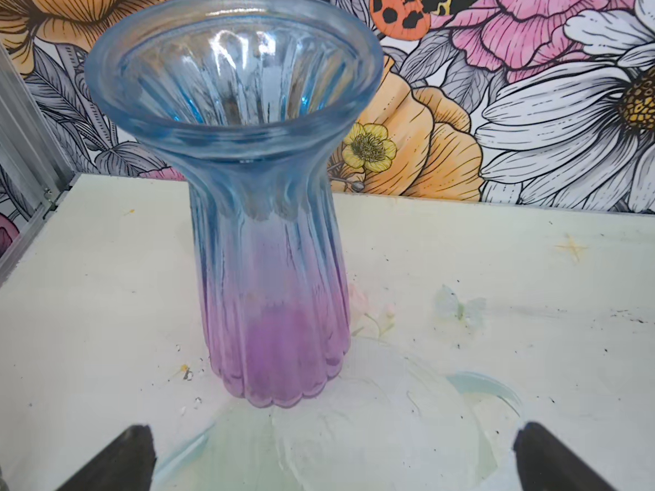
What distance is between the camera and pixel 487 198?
0.432 meters

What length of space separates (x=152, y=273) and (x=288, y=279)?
8.22 inches

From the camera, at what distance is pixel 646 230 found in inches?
15.30

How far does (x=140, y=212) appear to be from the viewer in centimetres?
38.4

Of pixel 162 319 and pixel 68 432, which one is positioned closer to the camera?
pixel 68 432

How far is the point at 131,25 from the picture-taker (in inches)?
5.43

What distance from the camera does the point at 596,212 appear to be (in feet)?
1.429

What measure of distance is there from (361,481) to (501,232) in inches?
10.32

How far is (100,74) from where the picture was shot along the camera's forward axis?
0.392 ft

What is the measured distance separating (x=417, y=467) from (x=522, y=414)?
0.089m

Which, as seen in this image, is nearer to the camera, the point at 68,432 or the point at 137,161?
the point at 68,432

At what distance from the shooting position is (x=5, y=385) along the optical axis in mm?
277

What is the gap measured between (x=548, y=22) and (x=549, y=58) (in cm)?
2.9

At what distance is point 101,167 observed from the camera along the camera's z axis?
435 mm

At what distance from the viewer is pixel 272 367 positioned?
0.745ft

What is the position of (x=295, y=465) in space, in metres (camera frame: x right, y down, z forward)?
(-0.021, 0.136, 0.251)

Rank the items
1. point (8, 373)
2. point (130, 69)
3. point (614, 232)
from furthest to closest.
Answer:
1. point (614, 232)
2. point (8, 373)
3. point (130, 69)

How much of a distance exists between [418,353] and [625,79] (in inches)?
11.50

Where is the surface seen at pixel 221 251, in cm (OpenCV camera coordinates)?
(-4.9, 0.2, 17.2)

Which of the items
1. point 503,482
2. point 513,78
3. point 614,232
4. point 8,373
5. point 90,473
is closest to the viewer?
point 90,473

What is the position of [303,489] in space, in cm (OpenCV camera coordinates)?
(-1.5, 14.6, 24.3)

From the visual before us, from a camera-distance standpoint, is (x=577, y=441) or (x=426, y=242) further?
(x=426, y=242)

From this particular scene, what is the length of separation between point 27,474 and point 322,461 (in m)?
0.186
